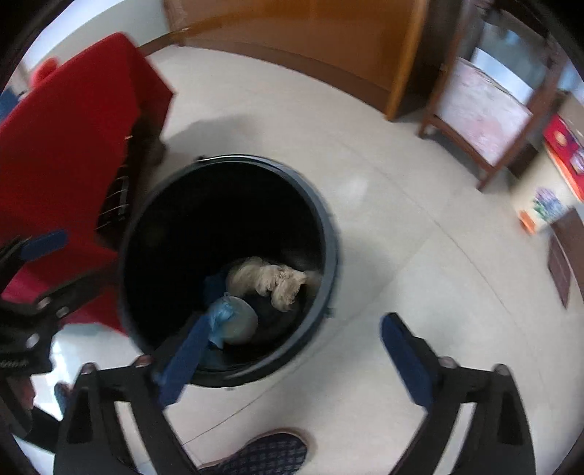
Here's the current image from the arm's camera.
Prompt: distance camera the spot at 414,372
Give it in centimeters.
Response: 6.9 centimeters

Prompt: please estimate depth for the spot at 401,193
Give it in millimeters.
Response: 515 millimeters

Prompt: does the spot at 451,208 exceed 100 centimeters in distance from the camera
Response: Nope

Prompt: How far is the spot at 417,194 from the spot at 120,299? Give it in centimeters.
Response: 64.2 centimeters

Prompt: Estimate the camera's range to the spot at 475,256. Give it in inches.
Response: 17.7 inches

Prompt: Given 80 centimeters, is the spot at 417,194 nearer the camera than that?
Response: Yep

